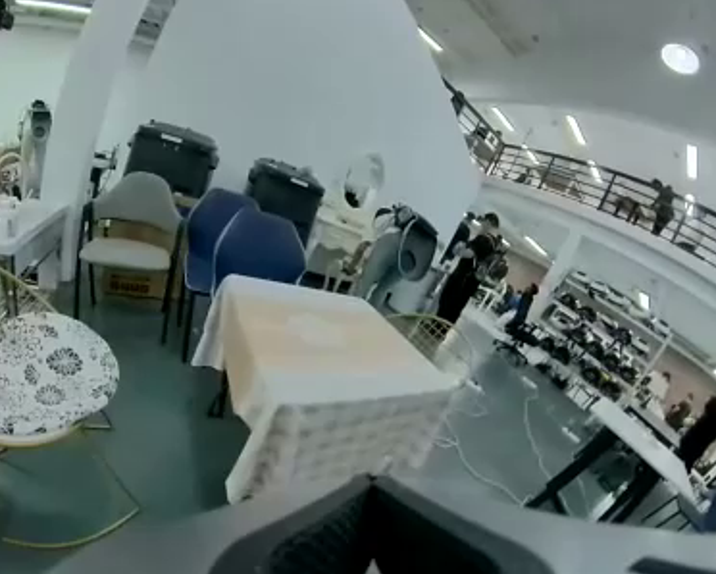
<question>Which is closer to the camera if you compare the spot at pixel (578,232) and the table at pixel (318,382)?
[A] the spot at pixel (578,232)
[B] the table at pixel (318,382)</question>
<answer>B</answer>
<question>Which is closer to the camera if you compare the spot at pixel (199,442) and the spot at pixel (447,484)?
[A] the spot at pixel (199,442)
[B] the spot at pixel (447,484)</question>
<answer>A</answer>
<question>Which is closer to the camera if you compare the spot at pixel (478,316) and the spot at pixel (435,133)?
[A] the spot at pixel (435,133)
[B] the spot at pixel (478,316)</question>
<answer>A</answer>
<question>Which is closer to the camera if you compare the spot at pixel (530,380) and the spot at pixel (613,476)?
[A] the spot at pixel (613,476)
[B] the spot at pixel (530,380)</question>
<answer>A</answer>
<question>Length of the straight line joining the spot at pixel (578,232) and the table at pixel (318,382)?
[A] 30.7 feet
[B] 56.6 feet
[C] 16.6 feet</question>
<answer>C</answer>
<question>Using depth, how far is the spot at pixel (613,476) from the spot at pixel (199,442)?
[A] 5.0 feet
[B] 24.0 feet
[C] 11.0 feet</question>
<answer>C</answer>
